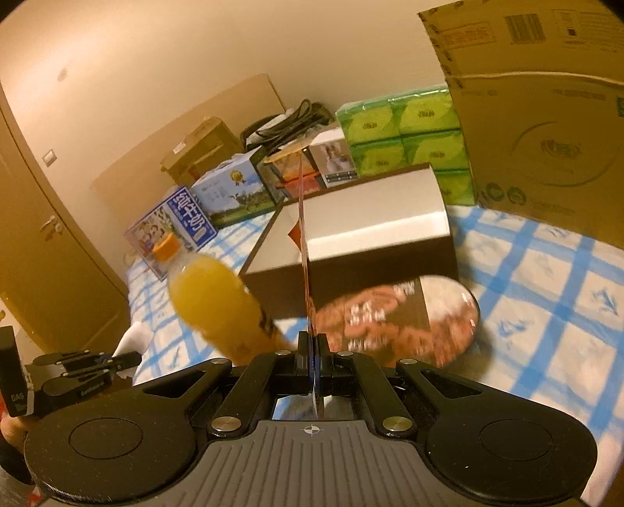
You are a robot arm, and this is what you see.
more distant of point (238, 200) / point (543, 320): point (238, 200)
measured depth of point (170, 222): 36.6 in
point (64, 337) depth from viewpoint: 57.7 in
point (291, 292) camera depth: 18.5 in
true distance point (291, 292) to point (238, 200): 24.0 in
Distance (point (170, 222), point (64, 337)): 59.0 in
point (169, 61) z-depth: 51.3 in
